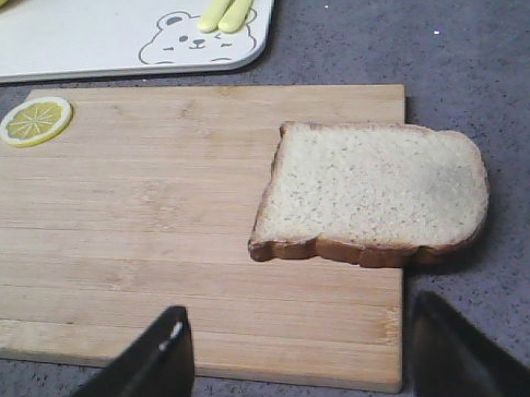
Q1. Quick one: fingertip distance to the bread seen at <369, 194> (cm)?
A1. That's about 22.0 cm.

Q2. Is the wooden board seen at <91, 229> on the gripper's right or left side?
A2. My answer: left.

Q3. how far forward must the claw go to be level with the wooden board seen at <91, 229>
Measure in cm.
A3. Around 23.2 cm forward.

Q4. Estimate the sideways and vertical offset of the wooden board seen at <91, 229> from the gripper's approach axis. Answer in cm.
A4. Move the gripper 14.2 cm left and 8.0 cm down.

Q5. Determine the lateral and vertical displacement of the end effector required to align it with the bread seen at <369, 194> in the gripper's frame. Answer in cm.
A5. The in-plane displacement from the gripper axis to the bread seen at <369, 194> amounts to 4.1 cm right and 4.6 cm down.

